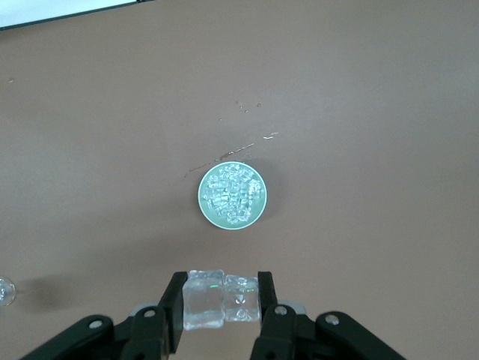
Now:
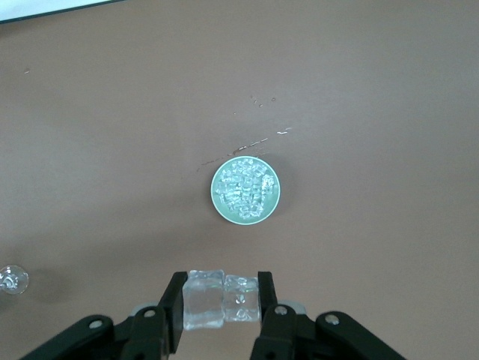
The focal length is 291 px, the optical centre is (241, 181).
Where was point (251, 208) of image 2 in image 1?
[238, 213]
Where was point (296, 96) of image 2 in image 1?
[280, 101]
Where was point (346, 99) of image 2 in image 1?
[330, 103]
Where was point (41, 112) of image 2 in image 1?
[26, 121]
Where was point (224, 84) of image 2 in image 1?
[209, 91]
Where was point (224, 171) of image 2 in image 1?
[211, 177]
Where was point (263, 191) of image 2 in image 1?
[250, 196]
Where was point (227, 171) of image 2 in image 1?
[214, 177]
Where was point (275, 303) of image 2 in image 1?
on the gripper
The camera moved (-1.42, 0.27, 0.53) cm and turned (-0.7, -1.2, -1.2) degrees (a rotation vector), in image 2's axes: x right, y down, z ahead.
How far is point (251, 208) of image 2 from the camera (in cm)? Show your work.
In image 1: (238, 213)
Lens distortion: small
Corrected for the turn = (238, 213) rotated by (0.7, 1.2, 1.2) degrees = (243, 209)
Disparity in x = 243 − 251 = -8 px, too small to triangulate
Estimated depth ≈ 59.0 cm
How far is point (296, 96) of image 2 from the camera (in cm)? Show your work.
In image 1: (280, 101)
Lens distortion: small
Corrected for the turn = (280, 101) rotated by (0.7, 1.2, 1.2) degrees = (288, 98)
Disparity in x = 288 − 296 = -8 px, too small to triangulate
Estimated depth ≈ 59.4 cm
